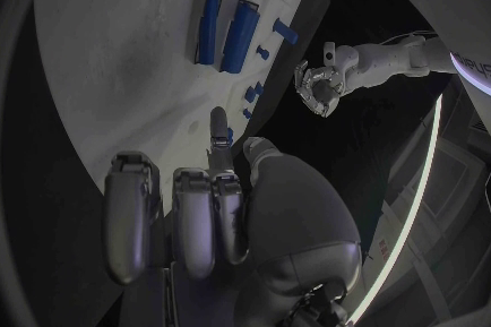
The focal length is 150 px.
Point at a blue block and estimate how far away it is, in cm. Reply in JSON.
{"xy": [243, 25], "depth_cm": 13.0}
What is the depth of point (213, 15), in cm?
10.4
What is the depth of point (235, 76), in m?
0.238
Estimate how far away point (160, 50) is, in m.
0.101
